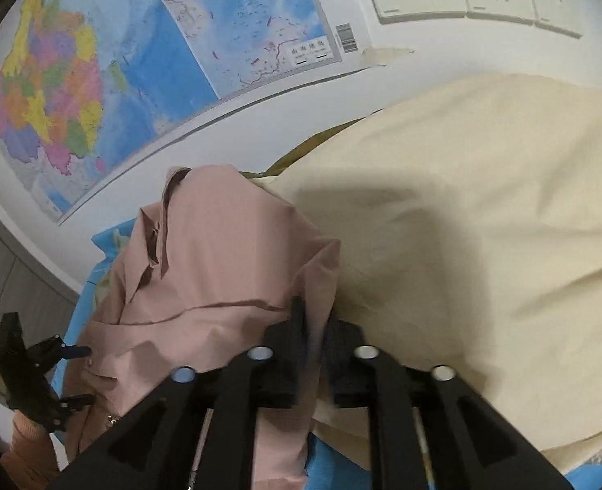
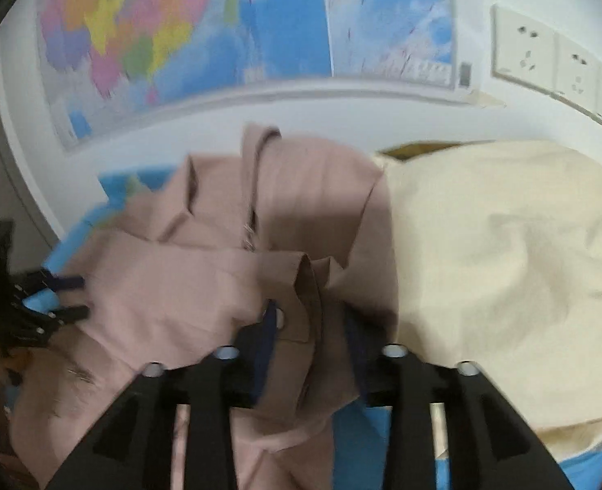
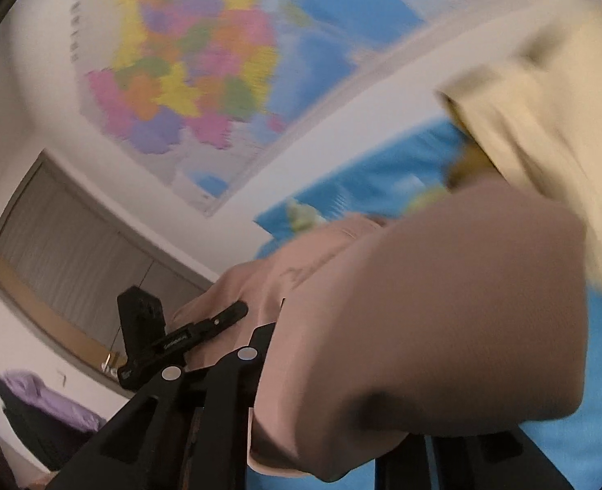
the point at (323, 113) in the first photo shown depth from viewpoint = 231 millimeters.
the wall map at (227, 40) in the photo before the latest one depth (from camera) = 228 millimeters.
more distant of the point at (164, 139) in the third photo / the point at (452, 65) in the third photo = The point at (164, 139) in the third photo.
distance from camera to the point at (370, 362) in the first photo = 70 millimeters.
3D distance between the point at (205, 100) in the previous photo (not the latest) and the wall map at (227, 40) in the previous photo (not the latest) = 95 millimeters.
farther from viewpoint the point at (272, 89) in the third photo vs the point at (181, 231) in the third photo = The point at (181, 231) in the third photo.
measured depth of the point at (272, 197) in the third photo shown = 575 millimeters.
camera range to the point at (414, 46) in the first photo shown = 157 millimeters.
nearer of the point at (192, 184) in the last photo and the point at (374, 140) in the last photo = The point at (374, 140) in the last photo.
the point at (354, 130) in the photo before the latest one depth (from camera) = 276 millimeters.
